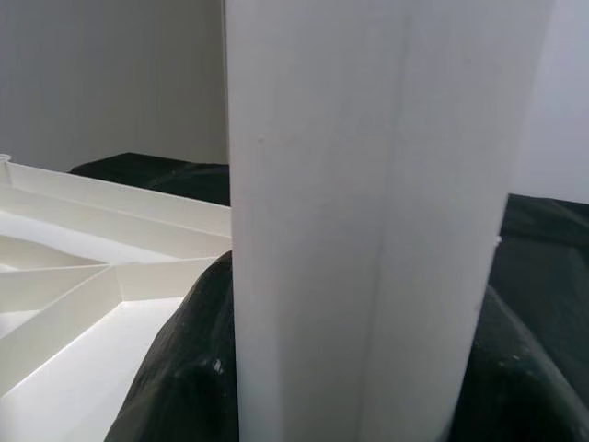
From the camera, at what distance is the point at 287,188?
0.175ft

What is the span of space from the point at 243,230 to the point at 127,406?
3.2 centimetres

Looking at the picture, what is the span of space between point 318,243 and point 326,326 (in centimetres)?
1.3

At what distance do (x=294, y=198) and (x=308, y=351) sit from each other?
0.02 m

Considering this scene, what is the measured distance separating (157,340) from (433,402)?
0.05 m

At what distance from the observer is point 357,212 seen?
2.09 inches

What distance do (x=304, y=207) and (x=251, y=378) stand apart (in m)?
0.03

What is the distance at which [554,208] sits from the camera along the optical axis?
0.47 meters

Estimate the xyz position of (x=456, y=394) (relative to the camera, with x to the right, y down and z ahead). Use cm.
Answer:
(2.5, 2.8, 5.8)

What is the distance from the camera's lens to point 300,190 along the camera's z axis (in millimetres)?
53

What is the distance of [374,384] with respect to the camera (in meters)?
0.06

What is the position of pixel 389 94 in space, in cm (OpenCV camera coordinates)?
(1.3, -1.7, 5.0)

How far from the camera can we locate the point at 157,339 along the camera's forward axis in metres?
0.06

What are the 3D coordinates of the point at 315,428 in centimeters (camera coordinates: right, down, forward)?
(0.3, 3.4, 5.9)

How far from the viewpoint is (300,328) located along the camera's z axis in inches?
2.17

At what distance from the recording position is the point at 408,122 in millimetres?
51

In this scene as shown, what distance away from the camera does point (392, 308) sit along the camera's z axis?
0.179ft
